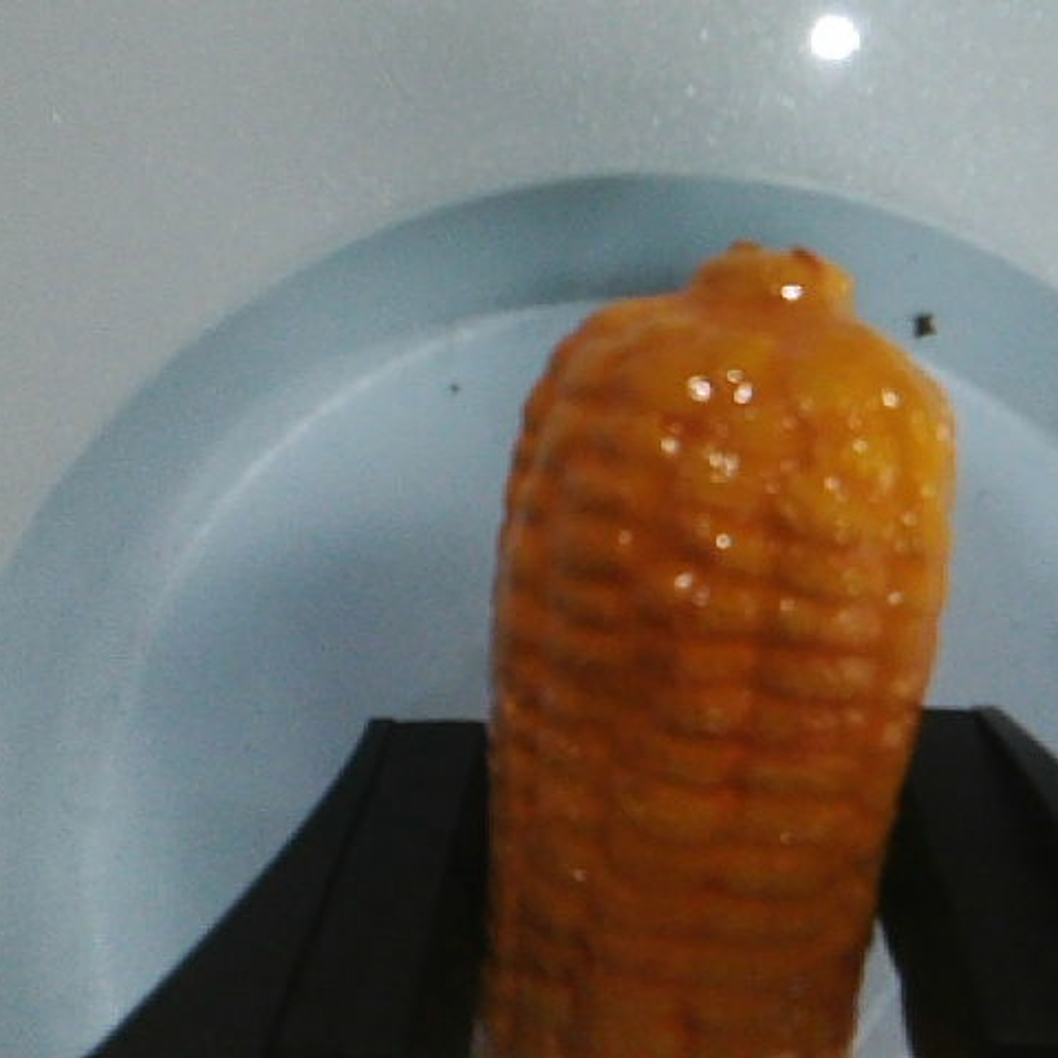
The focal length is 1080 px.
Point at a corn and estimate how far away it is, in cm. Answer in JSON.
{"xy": [726, 541], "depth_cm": 8.6}
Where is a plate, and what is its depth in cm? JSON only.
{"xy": [256, 571], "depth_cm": 15.3}
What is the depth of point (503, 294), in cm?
15.6
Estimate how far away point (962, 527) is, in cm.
15.3
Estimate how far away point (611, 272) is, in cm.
15.1
